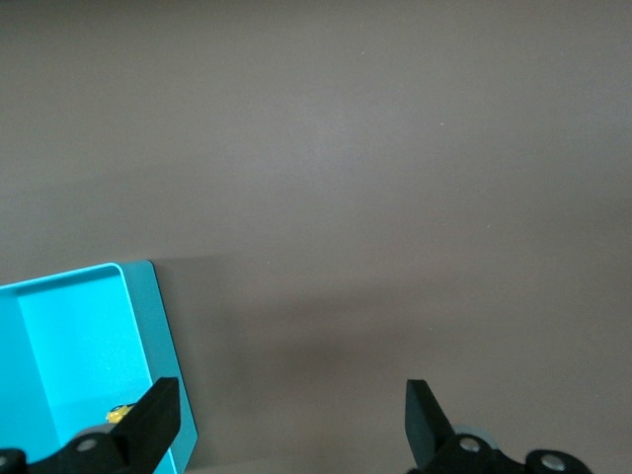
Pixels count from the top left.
(1) Give the depth of the spot at x=221, y=309 relative to the camera. Use meters. Digits only.
Solution: 0.592
(2) In this picture, how far from the camera is the bin at x=70, y=347 in meters? Digits only.
Solution: 0.604
(3) What's the distance to the spot at x=230, y=272 from the camera position in meters? Digits only.
Solution: 0.586
(4) How far is the bin at x=70, y=347 from the spot at x=221, y=309 in meters? Digits only.
Solution: 0.253
(5) I want to know how far the spot at x=613, y=370 is from the spot at x=542, y=346. Use meters. Digits only.
Solution: 0.117
(6) Find the depth of the spot at x=542, y=346. Use meters. Digits only.
Solution: 0.585
